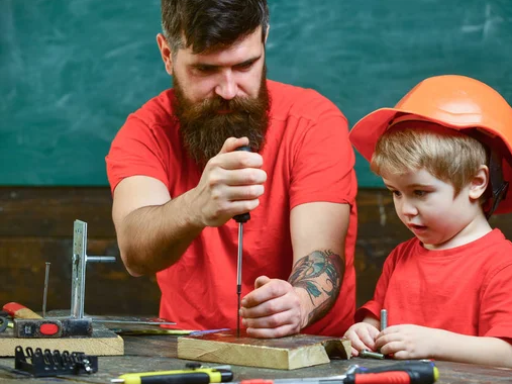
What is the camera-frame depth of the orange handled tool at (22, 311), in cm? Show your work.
Edges: (6, 303), (39, 318)
Real size across the view ≈ 6.1 cm
Size in the image = √((39 - 6)² + (318 - 303)²) = 36 px
Focal length ≈ 1370 px
Distance from the camera = focal length × real size / size in the image = 1370 × 6.1 / 36 = 232.1 cm
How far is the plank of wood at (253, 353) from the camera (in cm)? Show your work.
Edges: (176, 347), (351, 354)
Real size across the view ≈ 23.7 cm
Size in the image = √((351 - 176)² + (354 - 347)²) = 175 px
Distance from the camera = focal length × real size / size in the image = 1370 × 23.7 / 175 = 185.5 cm
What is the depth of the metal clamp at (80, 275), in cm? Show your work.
Edges: (86, 222), (83, 318)
Real size across the view ≈ 14.5 cm
Size in the image = √((86 - 83)² + (318 - 222)²) = 96 px
Distance from the camera = focal length × real size / size in the image = 1370 × 14.5 / 96 = 206.9 cm
